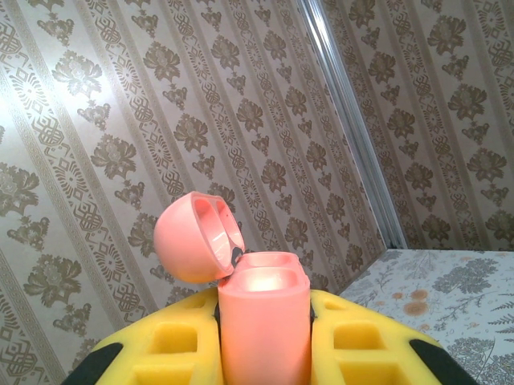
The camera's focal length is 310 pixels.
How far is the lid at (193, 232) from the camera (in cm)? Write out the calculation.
Actual size: about 2.1 cm
Edge pixels: (177, 200), (217, 279)
Apparent size = sqrt((217 - 177)^2 + (279 - 200)^2) = 89 px
Distance = focal length * actual size / apparent size = 310 * 2.1 / 89 = 7.3 cm
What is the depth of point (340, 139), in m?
0.805
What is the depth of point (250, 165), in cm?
63.7
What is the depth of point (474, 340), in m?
0.427
